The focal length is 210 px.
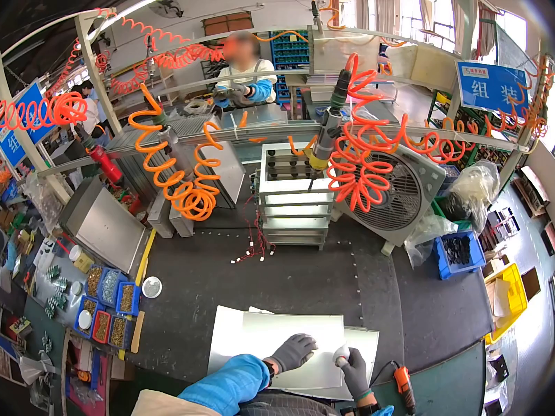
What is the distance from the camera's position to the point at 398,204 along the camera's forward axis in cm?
69.8

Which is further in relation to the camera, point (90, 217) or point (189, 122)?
point (189, 122)

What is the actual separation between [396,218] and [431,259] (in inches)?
11.92

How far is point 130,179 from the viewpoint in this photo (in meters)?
0.95

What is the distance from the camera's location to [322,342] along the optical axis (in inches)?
21.99

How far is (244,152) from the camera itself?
1275mm

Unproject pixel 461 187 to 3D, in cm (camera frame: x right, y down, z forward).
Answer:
(79.8, -8.6, 66.2)

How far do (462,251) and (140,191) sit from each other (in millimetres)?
1698

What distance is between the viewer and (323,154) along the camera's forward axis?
42.4cm

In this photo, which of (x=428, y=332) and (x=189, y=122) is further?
(x=189, y=122)

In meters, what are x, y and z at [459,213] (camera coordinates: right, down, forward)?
(0.800, 0.024, 0.676)

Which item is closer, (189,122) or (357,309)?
(357,309)

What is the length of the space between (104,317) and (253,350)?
69.2 centimetres

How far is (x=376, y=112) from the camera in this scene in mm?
1571

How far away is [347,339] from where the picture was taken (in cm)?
56.3

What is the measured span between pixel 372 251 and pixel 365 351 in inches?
16.77

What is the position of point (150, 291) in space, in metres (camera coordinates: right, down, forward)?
(-0.530, 0.356, 0.732)

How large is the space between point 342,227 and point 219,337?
2.204 feet

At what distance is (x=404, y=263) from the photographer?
30.18 inches

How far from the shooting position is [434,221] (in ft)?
2.37

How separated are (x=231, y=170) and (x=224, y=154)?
86mm
